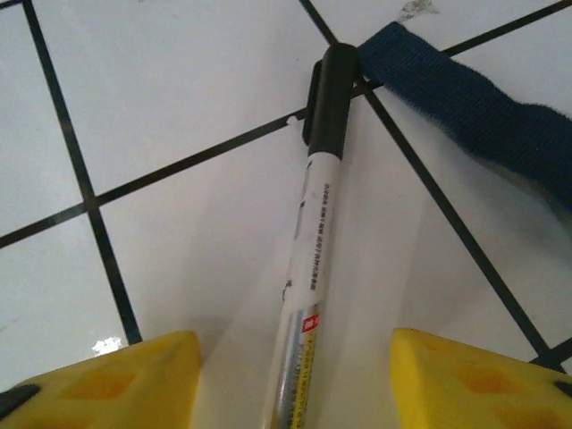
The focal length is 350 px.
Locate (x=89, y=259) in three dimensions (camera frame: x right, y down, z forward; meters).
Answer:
(-0.059, 0.012, 0.106)

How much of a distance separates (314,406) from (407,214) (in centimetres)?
6.1

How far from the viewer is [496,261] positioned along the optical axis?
10.3 centimetres

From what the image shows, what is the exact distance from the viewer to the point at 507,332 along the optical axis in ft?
0.319

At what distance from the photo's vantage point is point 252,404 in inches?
3.62

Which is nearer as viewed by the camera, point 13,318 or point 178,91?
point 13,318

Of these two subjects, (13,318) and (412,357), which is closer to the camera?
(412,357)

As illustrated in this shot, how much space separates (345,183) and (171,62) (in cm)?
7.9

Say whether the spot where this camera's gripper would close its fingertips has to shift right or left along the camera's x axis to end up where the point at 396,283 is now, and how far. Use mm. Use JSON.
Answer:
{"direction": "right", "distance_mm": 30}

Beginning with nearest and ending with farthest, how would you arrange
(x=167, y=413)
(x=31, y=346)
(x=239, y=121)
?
(x=167, y=413) < (x=31, y=346) < (x=239, y=121)

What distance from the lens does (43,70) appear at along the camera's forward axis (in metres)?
0.129

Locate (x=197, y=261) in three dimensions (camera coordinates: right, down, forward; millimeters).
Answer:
(-26, 13, 105)

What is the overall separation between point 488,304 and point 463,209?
29 millimetres

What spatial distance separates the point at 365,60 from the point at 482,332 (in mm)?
96

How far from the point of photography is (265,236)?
10.7 cm

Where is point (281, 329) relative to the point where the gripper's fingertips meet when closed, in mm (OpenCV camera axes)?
(-3, -5, 1)

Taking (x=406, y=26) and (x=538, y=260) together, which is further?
(x=406, y=26)

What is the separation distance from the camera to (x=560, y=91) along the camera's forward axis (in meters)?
0.123

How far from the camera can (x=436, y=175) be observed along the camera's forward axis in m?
0.113

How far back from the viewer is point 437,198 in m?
0.110

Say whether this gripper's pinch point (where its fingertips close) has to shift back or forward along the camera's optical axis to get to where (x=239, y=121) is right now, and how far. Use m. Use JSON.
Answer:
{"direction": "forward", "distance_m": 0.028}

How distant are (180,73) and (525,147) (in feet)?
0.388

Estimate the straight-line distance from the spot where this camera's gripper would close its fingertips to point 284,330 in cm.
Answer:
0.5

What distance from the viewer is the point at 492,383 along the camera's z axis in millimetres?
71

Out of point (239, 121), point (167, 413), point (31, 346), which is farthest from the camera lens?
point (239, 121)

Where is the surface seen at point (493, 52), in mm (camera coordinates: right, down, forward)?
(77, -61, 129)

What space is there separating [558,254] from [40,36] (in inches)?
7.70
